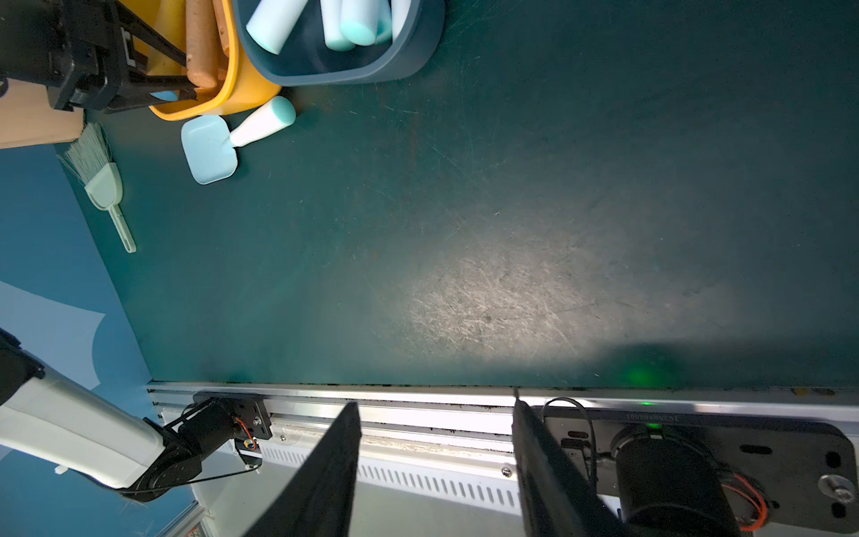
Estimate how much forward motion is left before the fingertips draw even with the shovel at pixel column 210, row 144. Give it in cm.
Around 32.2 cm forward.
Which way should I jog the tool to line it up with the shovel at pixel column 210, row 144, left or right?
Left, I think.
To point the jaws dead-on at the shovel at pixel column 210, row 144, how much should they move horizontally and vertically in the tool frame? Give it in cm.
Move 27.6 cm left and 3.5 cm up.
